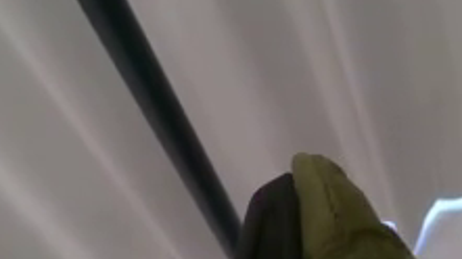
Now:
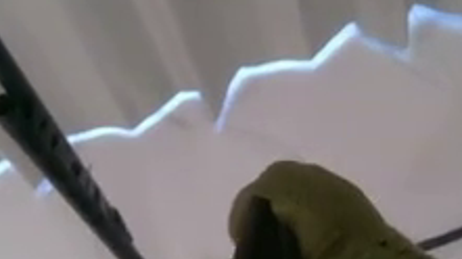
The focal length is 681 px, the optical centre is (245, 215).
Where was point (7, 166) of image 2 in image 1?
out of view
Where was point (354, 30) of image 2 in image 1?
out of view
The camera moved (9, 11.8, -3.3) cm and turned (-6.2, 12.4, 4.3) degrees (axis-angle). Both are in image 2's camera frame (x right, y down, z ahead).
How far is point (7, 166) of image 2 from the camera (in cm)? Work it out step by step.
Same point in image 1: out of view, so can't triangulate
Depth ≈ 147.0 cm
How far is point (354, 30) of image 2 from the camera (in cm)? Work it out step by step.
Same point in image 1: out of view, so can't triangulate
Depth ≈ 147.4 cm
